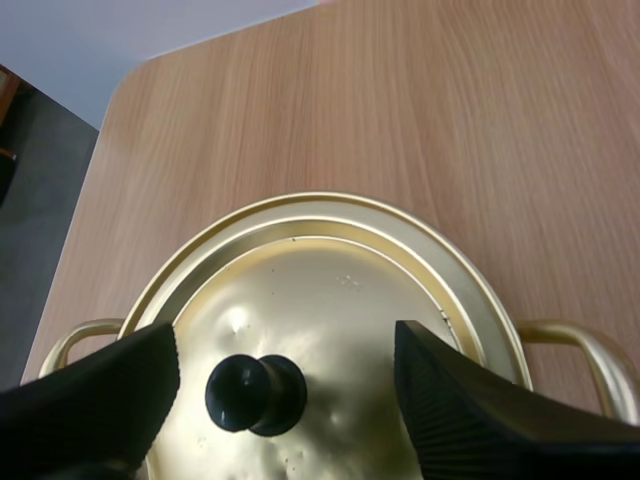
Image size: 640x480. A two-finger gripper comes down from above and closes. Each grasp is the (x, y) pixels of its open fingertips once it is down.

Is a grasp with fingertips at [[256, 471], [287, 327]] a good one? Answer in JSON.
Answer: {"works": true}

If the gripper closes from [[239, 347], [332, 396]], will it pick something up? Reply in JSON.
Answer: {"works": true}

